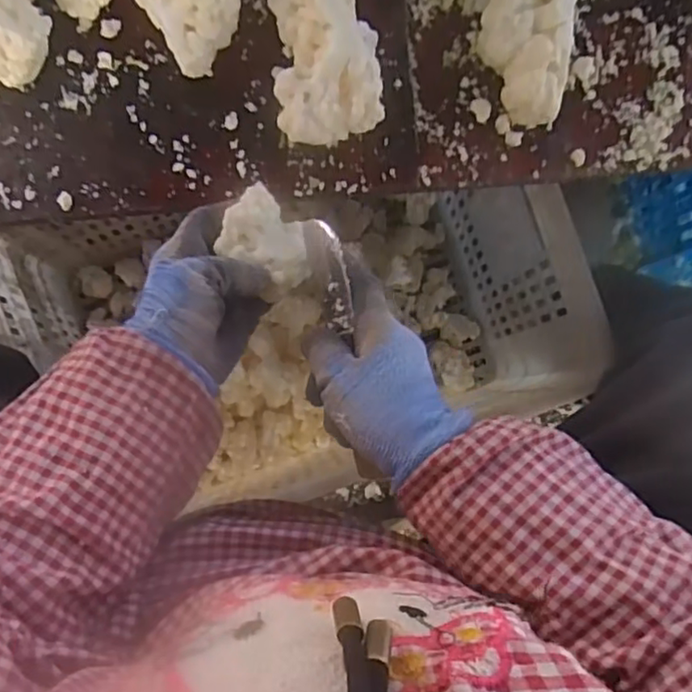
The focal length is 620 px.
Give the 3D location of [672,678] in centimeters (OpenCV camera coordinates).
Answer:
(14.5, 14.9, 27.8)

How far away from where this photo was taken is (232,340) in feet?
1.282

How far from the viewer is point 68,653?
255 millimetres

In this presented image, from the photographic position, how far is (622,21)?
0.476 metres

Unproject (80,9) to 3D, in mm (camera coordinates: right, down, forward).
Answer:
(-177, -222, 426)

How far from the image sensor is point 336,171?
44.6cm

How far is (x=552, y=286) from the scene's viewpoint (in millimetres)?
600

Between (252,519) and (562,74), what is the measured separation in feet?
1.104

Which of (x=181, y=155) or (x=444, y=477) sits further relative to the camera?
(x=181, y=155)

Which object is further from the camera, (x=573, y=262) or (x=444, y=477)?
(x=573, y=262)

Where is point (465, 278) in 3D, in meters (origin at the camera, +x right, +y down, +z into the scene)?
(0.141, -0.077, 0.779)

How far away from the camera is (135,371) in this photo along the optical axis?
33.0cm

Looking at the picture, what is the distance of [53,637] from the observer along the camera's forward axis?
0.272m

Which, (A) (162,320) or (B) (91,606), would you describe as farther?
(A) (162,320)

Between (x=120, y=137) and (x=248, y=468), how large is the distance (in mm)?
404

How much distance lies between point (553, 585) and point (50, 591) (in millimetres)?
240

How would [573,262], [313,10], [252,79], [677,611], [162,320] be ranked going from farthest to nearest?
[573,262] > [252,79] > [313,10] > [162,320] > [677,611]

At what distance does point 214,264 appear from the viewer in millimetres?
360

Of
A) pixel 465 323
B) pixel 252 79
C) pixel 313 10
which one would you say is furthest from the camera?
pixel 465 323

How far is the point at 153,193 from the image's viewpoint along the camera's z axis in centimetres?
43.5

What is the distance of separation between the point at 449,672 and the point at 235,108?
1.280 feet

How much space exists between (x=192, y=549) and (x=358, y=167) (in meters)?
0.277

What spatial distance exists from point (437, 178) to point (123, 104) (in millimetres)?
221
